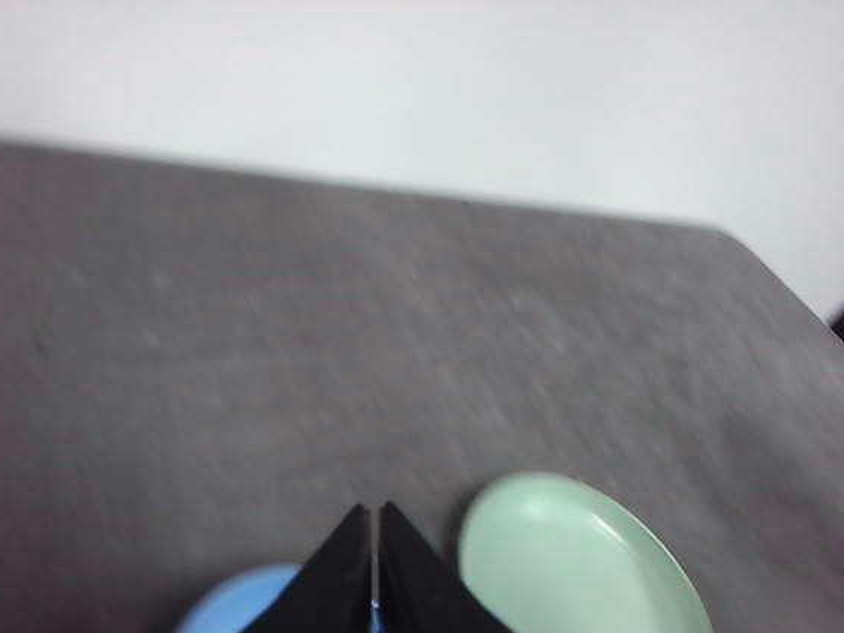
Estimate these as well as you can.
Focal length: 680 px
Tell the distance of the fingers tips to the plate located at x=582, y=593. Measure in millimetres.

about 438 mm

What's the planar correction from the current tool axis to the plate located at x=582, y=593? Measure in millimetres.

right by 153 mm, down by 269 mm

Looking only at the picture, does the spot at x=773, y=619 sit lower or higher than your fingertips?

lower

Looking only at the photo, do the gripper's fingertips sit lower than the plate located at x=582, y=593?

no

